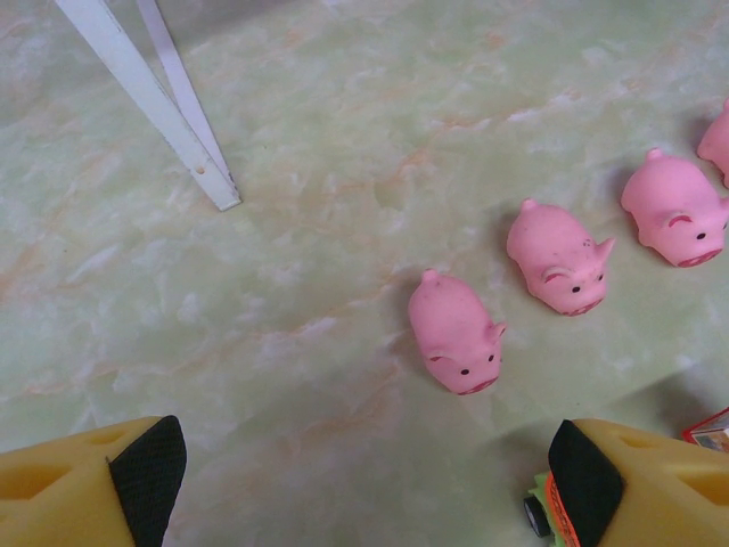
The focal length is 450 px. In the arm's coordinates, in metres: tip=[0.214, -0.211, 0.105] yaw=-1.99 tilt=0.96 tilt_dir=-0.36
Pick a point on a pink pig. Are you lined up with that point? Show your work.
Pink pig: pixel (457, 333)
Going straight down, the gripper lands at: (390, 447)
Error right in the image: about 0.027 m
Error up in the image: about 0.038 m
Image right, in the arm's axes = (cos(yaw), sin(yaw)) = (cos(-1.99), sin(-1.99)) = (-0.407, -0.913)
Image up, in the arm's axes = (-sin(yaw), cos(yaw)) = (0.913, -0.407)
Move = error right * image right + error up * image up = 0.027 * (-0.407, -0.913) + 0.038 * (0.913, -0.407) = (0.024, -0.040) m
Target = tip + move = (0.214, -0.211) + (0.024, -0.040) = (0.238, -0.251) m
Length of the move = sqrt(0.024^2 + (-0.040)^2) = 0.047 m
Lined up (within 0.02 m)? 0.047 >= 0.02, so no
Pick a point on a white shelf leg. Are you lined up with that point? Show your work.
White shelf leg: pixel (92, 17)
Going straight down, the gripper lands at: (390, 447)
Error right in the image: about -0.083 m
Error up in the image: about 0.112 m
Image right, in the arm's axes = (cos(yaw), sin(yaw)) = (cos(-1.99), sin(-1.99)) = (-0.407, -0.913)
Image up, in the arm's axes = (-sin(yaw), cos(yaw)) = (0.913, -0.407)
Move = error right * image right + error up * image up = -0.083 * (-0.407, -0.913) + 0.112 * (0.913, -0.407) = (0.136, 0.030) m
Target = tip + move = (0.214, -0.211) + (0.136, 0.030) = (0.350, -0.181) m
Length of the move = sqrt(0.136^2 + 0.030^2) = 0.139 m
Lined up (within 0.02 m)? 0.139 >= 0.02, so no
